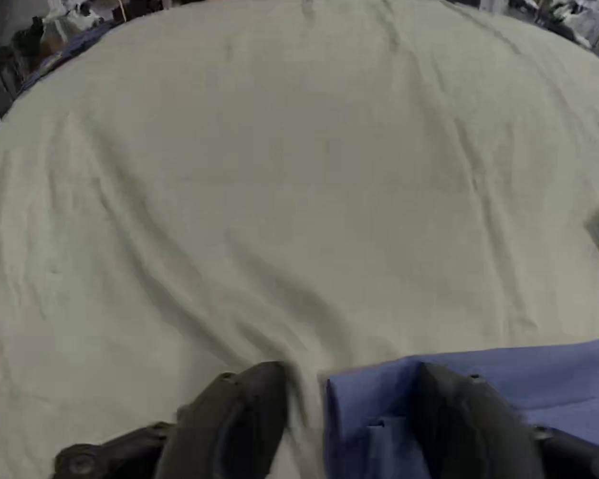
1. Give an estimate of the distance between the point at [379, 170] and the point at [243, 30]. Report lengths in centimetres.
About 30.6 cm apart.
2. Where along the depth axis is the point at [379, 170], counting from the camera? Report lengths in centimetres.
I'd estimate 15.1 cm.
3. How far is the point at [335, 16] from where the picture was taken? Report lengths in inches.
It's roughly 11.8 in from the lens.
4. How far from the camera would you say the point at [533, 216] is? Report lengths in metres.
Around 0.126 m.
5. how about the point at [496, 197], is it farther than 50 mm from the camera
yes
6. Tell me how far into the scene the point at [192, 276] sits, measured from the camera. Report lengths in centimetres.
Its depth is about 13.1 cm.
